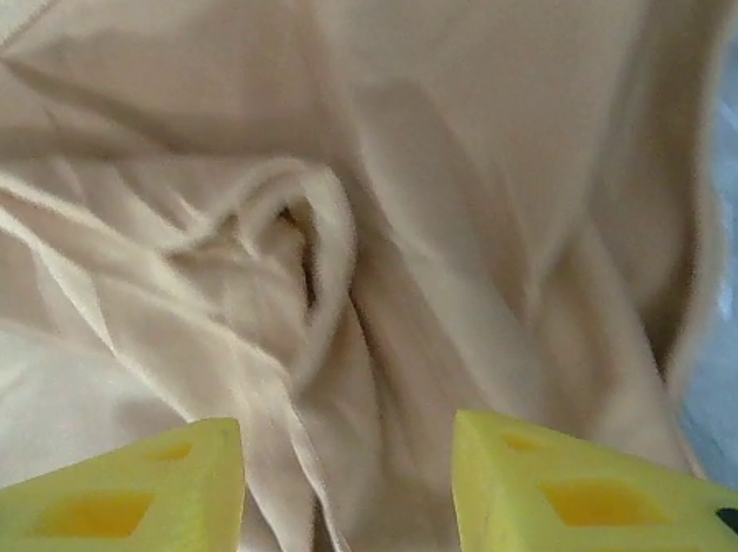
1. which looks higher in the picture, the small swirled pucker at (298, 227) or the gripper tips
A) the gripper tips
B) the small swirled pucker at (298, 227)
B
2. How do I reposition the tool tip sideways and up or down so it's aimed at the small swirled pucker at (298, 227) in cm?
Left by 1.0 cm and up by 0.7 cm.
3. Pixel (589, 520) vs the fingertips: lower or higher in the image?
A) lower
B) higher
A
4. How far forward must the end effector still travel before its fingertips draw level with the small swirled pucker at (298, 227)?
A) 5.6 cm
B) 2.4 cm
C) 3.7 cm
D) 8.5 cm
A
